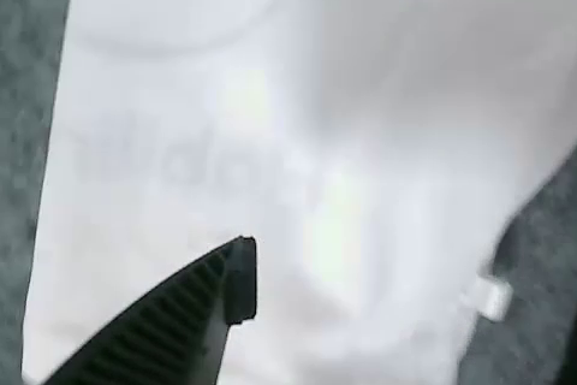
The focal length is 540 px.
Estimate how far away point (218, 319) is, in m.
0.11
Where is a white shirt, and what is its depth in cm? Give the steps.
Pixel: (320, 118)
Opposite edges: (54, 106), (513, 216)
Apparent size = √((513 − 54)² + (216 − 106)²) = 472 px
Real size ≈ 16.0 cm
Depth = focal length × real size / apparent size = 540 × 16.0 / 472 = 18.3 cm
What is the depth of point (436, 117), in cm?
17.5
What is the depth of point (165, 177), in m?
0.19
